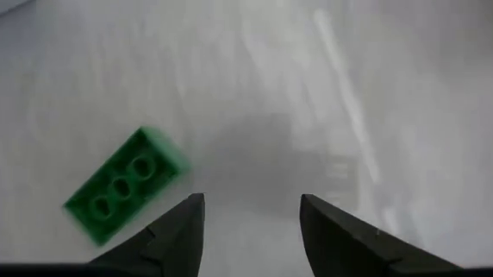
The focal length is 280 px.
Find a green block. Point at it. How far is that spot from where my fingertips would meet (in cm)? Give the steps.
Where the fingertips would meet: pixel (256, 204), depth: about 10.9 cm
Green block: pixel (147, 162), depth: about 14.8 cm
Ahead = object depth - fingertip depth = 14.8 - 10.9 = 3.9 cm
Right of the fingertips: about -5.4 cm
Down from the fingertips: about -1.5 cm
Straight-line distance = sqrt(ahead^2 + right^2 + down^2) = sqrt(3.9^2 + (-5.4)^2 + (-1.5)^2) = 6.8 cm
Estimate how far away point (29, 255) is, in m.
0.19
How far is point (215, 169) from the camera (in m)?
0.17
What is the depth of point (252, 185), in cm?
16.7
